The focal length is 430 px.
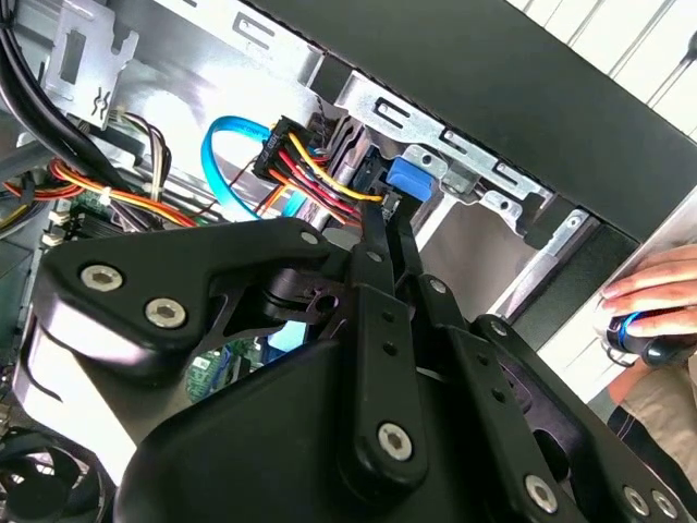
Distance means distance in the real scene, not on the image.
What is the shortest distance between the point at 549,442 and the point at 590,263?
0.09 metres

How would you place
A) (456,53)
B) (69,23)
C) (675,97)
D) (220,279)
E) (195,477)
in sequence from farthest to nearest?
(675,97)
(69,23)
(456,53)
(220,279)
(195,477)

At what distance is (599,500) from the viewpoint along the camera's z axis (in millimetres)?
78

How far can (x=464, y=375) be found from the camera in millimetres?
88

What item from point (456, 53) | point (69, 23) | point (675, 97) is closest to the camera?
point (456, 53)

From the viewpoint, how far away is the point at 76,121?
25.8cm

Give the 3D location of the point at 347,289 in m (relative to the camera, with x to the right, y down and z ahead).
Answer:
(0.000, 0.007, 0.106)

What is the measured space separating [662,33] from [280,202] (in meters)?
0.28

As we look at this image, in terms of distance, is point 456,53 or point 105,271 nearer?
point 105,271

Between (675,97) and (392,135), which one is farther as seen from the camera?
(675,97)

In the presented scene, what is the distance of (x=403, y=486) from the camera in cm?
6.0

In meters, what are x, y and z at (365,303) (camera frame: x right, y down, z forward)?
(0.004, 0.010, 0.095)

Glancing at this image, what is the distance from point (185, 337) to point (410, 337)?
0.04m

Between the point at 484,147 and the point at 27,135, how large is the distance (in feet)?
0.81

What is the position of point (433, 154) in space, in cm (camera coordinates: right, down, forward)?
(3.1, -3.7, 15.3)

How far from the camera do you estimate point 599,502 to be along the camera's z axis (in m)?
0.08

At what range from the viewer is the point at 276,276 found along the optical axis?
10.6 centimetres

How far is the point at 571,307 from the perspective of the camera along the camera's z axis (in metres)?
0.17

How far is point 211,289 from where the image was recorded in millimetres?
87

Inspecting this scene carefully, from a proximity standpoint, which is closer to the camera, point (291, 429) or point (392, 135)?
point (291, 429)

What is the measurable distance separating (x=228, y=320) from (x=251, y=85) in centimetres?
22.8

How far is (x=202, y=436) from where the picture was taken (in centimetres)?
6.0

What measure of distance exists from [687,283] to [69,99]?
0.44 metres
